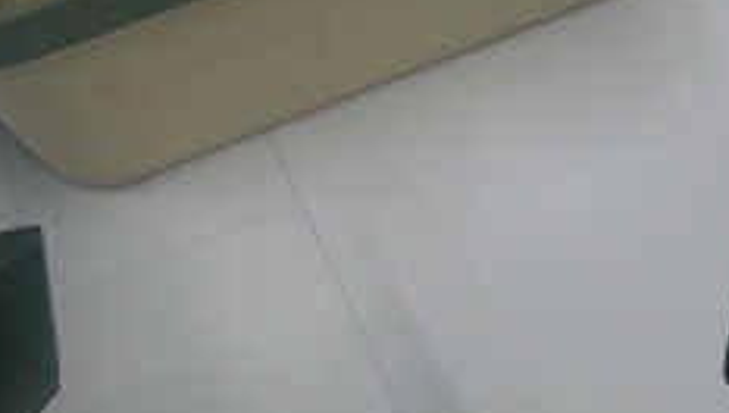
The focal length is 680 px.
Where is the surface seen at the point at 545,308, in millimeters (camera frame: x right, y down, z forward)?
(53, 30, 205)

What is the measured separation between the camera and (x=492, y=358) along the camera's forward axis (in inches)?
7.80

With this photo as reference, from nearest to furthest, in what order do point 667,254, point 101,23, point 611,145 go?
point 101,23 → point 667,254 → point 611,145

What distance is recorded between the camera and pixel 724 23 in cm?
25.6

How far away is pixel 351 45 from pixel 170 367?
0.379 ft

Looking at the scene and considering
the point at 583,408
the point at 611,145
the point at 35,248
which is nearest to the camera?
the point at 35,248

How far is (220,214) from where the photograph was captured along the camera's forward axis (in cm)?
22.7

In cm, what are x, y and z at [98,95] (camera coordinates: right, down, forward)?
(-7.5, -3.2, 18.9)

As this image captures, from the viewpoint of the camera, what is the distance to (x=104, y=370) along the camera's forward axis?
7.95 inches

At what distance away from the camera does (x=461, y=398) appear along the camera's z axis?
19.3 centimetres

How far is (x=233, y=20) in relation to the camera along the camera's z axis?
0.188 meters

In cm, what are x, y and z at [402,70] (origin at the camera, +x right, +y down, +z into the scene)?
(1.3, -4.8, 24.3)

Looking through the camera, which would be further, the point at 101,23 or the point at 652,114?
the point at 652,114

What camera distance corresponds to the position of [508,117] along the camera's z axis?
9.44 inches

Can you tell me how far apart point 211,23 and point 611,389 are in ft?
0.492

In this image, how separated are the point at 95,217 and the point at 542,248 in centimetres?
14.9

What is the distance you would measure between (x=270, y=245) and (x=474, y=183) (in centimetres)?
7.0

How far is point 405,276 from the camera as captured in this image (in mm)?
212

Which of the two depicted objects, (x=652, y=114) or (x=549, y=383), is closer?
(x=549, y=383)

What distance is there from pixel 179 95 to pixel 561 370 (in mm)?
138

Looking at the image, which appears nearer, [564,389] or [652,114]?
[564,389]

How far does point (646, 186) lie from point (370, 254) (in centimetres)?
9.1

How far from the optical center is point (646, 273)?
0.208m
